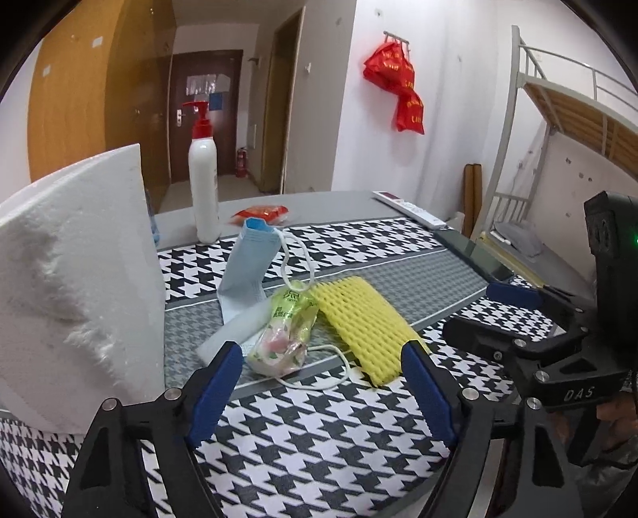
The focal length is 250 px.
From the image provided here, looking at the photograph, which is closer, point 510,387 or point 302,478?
point 302,478

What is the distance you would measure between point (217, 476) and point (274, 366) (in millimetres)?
91

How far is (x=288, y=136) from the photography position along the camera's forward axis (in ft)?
5.944

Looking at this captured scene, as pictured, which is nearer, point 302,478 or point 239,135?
point 302,478

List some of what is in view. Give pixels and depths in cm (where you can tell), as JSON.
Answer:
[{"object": "yellow foam net sleeve", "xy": [361, 325]}, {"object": "bunk bed", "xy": [558, 119]}, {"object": "red packet", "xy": [261, 212]}, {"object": "green tissue pack", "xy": [285, 334], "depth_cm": 16.6}, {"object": "white foam box", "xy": [67, 287]}, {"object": "light blue face mask", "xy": [247, 267], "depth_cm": 21.7}]

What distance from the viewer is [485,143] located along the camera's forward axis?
1.719 metres

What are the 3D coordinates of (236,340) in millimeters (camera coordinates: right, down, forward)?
(-67, 51, 184)

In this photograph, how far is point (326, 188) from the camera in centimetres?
144.8

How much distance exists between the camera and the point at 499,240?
1189 mm

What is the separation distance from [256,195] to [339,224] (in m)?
2.569

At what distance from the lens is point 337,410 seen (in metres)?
0.160

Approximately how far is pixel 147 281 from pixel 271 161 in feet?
9.046

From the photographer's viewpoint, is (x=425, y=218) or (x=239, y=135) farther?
(x=239, y=135)

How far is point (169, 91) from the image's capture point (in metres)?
2.167

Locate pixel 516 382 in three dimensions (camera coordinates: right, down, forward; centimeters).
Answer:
(8.6, 4.6, 7.5)

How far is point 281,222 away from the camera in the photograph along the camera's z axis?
394mm

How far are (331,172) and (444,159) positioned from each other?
102.3 cm

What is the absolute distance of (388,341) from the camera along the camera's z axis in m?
0.199
